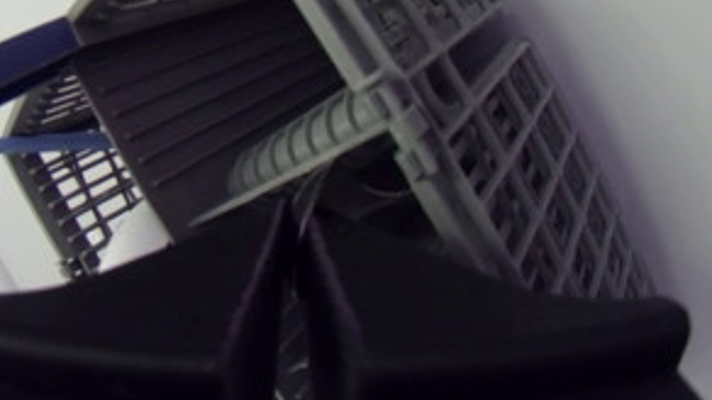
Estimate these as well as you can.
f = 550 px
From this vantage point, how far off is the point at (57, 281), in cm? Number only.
48.7
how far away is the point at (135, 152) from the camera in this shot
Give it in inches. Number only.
5.0
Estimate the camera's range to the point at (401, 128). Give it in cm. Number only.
9.0
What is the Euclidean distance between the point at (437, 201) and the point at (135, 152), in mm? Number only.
77
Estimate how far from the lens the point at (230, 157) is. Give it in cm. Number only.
14.4
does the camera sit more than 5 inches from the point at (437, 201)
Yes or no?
No
